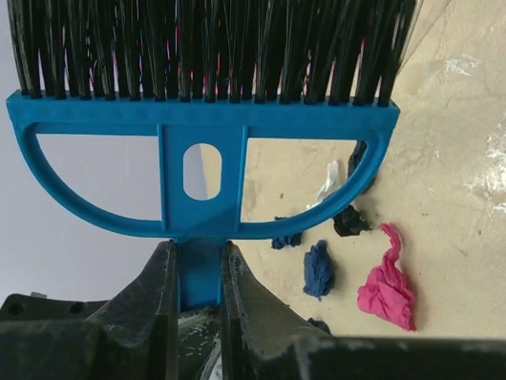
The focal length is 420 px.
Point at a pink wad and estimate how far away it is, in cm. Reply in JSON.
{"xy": [384, 295], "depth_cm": 32.3}
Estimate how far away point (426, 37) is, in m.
0.280
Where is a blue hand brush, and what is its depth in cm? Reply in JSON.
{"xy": [190, 56], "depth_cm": 10.3}
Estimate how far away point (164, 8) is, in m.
0.100
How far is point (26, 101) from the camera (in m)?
0.107
